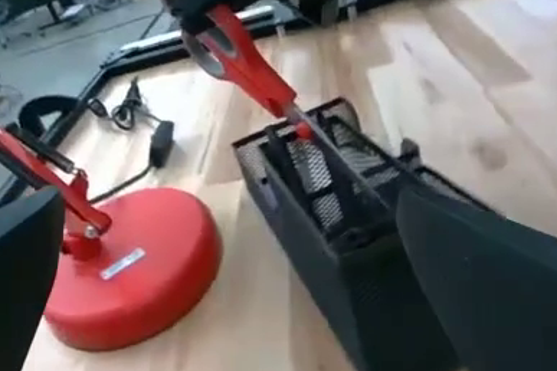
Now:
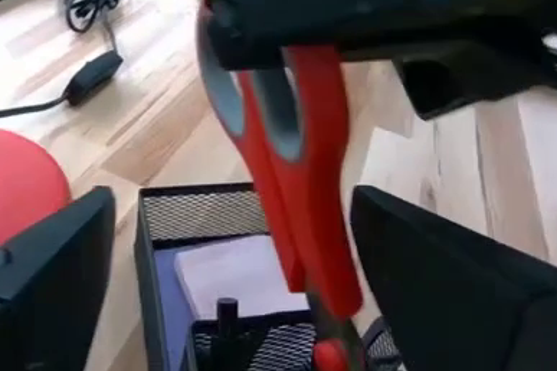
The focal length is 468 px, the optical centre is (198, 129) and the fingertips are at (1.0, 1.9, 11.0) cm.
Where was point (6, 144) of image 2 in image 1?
[140, 196]
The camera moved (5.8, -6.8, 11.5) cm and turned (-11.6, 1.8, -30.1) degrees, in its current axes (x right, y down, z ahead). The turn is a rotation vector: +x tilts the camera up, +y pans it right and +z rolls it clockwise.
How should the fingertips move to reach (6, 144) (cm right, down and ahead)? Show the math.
Match in image 1: (140, 196)
Lens distortion: small
Without the rotation = (140, 196) rotated by (11.6, -1.8, 30.1) degrees = (124, 63)
Parallax in x = 124 - 6 = 118 px
Pixels from centre = 124 - 198 = -74 px
Depth = (focal length * move right - pixels from centre * move ahead) / parallax = (468 * 5.8 - (-74) * 11.5) / 118 = (2714.4 - (-851)) / 118 = 3565.4 / 118 = 30.2 cm
Right of the camera = (x - centre x) * depth / focal length = (6 - 198) * 30.2 / 468 = -12.4 cm
Down from the camera = (y - centre y) * depth / focal length = (144 - 129) * 30.2 / 468 = 1.0 cm
From the fingertips = (right, down, depth) - fingertips = (-12.4, 1.0, 30.2) - (1.0, 1.9, 11.0) = (-13.4, -0.9, 19.2) cm
Between the fingers? no
